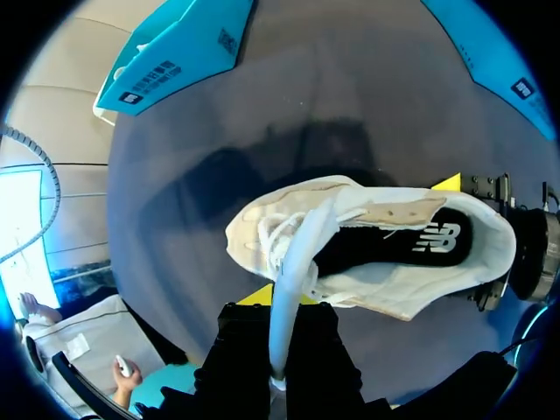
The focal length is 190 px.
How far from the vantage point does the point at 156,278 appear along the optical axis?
0.350m

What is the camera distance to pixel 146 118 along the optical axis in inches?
12.99

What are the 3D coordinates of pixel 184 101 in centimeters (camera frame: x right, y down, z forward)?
(-18.4, -21.8, 27.7)

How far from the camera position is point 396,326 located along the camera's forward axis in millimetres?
182

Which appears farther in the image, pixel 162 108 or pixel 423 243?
pixel 162 108

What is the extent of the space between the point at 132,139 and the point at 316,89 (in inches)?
18.87

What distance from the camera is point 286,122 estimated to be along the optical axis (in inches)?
8.47

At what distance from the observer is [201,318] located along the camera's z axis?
0.303 meters

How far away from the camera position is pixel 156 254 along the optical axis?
0.336 m

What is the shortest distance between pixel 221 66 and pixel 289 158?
0.212 m

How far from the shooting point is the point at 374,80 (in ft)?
0.550

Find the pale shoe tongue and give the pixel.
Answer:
(293, 262)

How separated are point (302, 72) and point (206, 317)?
1.444 ft

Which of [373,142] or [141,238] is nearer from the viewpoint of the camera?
[373,142]

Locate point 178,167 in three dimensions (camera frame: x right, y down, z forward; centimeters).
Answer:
(-17.9, -8.3, 28.8)

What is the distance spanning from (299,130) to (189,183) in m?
0.194

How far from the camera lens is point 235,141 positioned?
0.794 feet

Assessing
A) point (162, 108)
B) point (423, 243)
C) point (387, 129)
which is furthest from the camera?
point (162, 108)
